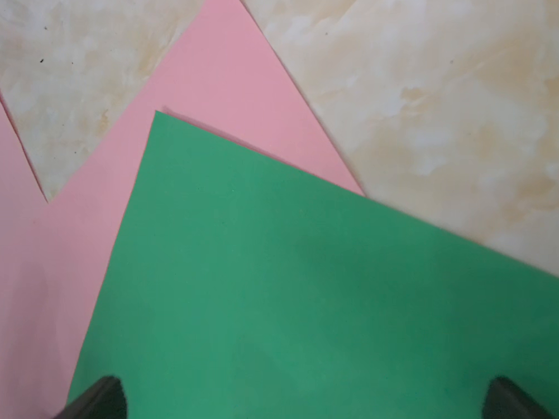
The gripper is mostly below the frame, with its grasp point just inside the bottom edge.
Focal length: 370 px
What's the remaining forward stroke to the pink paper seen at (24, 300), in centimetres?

about 11.6 cm

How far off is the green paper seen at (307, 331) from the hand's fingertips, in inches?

about 1.2 in

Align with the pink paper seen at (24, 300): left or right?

left

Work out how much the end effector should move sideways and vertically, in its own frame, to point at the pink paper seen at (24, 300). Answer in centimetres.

left 17.6 cm, then down 7.3 cm

